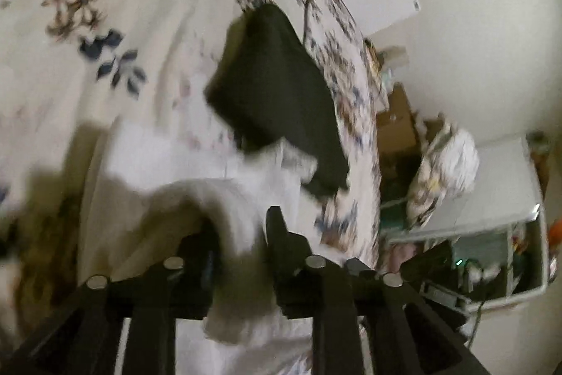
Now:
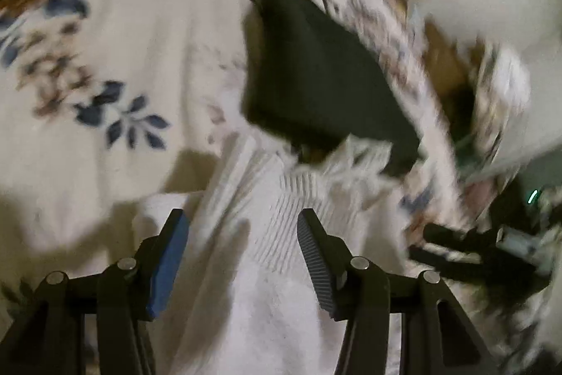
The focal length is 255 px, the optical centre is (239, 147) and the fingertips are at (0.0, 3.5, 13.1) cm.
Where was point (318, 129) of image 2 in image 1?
[259, 126]
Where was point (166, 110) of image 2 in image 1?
[149, 69]
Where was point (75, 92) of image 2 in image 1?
[84, 27]
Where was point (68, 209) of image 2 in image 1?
[47, 115]
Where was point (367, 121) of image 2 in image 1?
[303, 137]
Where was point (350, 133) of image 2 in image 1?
[283, 136]
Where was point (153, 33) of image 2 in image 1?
[159, 6]
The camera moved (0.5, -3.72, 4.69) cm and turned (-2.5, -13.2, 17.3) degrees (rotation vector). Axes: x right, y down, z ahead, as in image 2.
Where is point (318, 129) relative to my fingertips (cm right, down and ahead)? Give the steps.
Match in image 1: (259, 126)
Lens distortion: small
Without the rotation = (259, 126) rotated by (2.5, 13.2, -17.3) degrees = (310, 99)
Parallax in y = 99 - 129 = -30 px
Pixels from centre = 99 - 147 = -48 px
Depth = (focal length * move down - pixels from centre * move ahead) / parallax = (255 * (-3.72) - (-48) * 4.69) / (-30) = (-948.6 - (-225.12)) / (-30) = -723.48 / (-30) = 24.1 cm
Right of the camera ~ 7.7 cm
Down from the camera ~ -1.8 cm
Offset = (right, down, depth) - fingertips = (7.7, -1.8, 24.1) - (0.0, 3.5, 13.1) = (7.7, -5.3, 11.0) cm
If I closed now, would that point be between the fingertips? no
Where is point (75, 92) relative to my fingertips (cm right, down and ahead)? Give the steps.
Match in image 1: (84, 27)
Lens distortion: too large to triangulate
Depth by eye ~ 18.0 cm
Right of the camera ~ -13.9 cm
Down from the camera ~ -4.7 cm
Offset = (right, down, depth) - fingertips = (-13.9, -4.7, 18.0) - (0.0, 3.5, 13.1) = (-13.9, -8.2, 4.9) cm
If I closed now, would that point be between the fingertips? no
